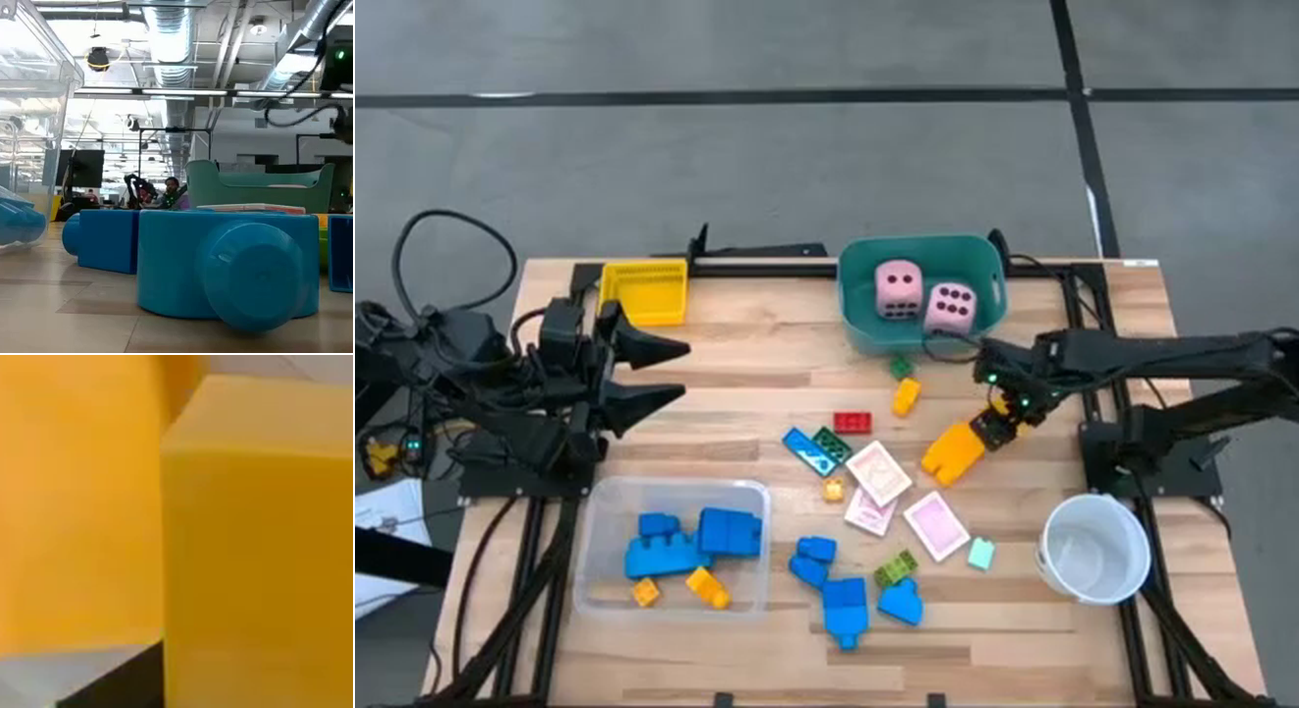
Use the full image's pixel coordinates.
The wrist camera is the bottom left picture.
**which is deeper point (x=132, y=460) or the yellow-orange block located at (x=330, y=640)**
I think point (x=132, y=460).

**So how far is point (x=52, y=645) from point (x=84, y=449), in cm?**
About 4.2 centimeters.

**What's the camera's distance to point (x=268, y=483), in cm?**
That's 6.6 centimeters.

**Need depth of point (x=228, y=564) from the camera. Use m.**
Point (x=228, y=564) sits about 0.070 meters away.

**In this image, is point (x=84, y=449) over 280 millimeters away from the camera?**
No

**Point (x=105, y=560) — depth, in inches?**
Approximately 5.6 inches.

